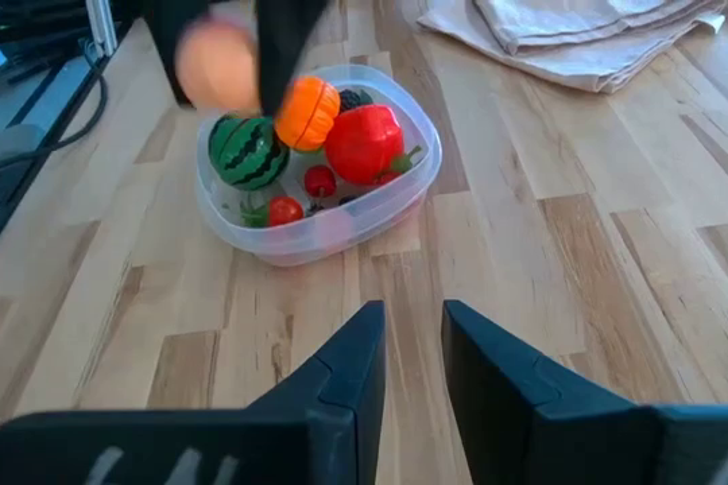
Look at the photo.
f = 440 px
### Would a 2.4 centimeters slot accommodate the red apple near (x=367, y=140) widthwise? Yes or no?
No

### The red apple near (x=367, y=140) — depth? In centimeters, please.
29.3 centimeters

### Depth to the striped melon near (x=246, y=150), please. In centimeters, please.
30.1 centimeters

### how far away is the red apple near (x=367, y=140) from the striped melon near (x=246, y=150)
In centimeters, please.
8.4 centimeters

